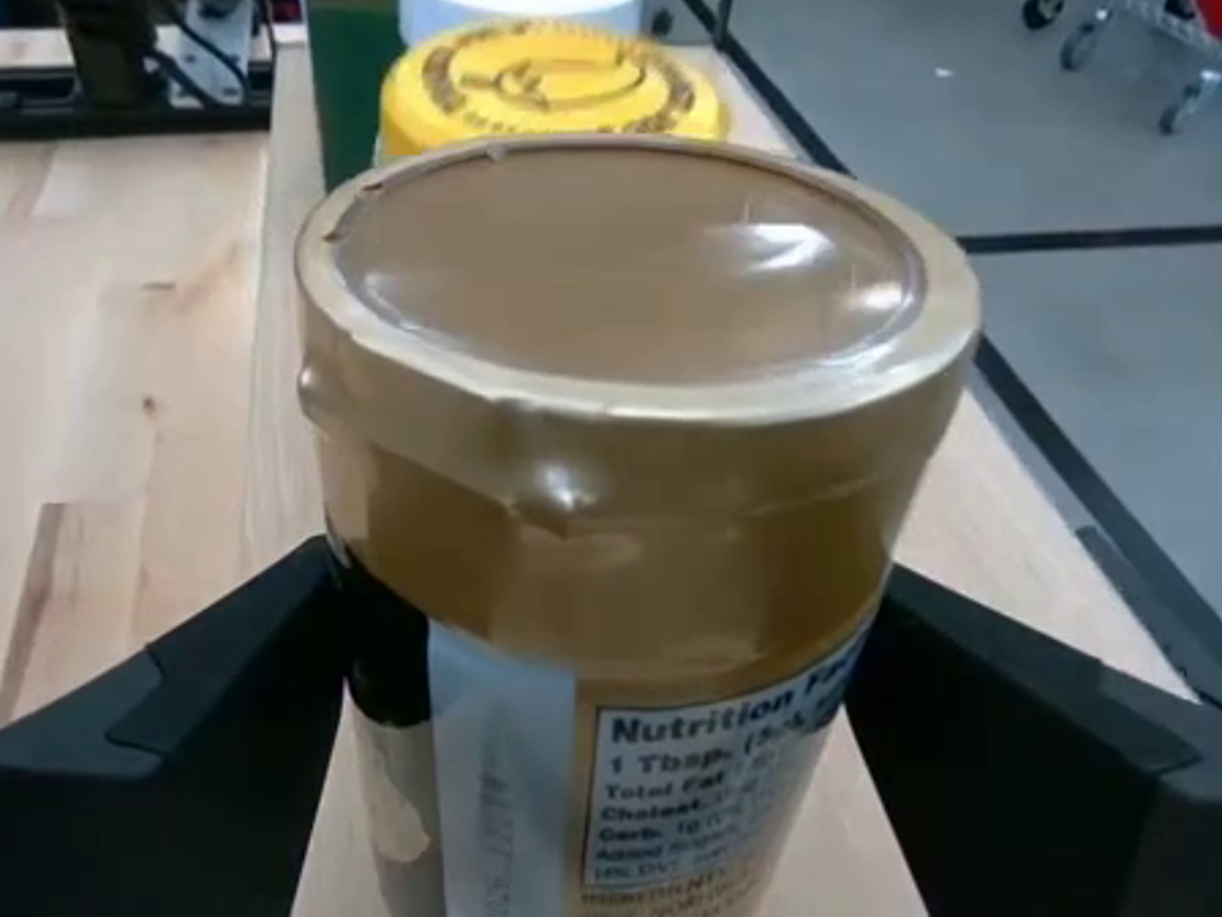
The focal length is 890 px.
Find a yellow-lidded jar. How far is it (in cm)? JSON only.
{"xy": [513, 74], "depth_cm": 12.0}
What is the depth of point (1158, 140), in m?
2.396
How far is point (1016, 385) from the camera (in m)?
1.663
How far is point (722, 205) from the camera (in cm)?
8.6
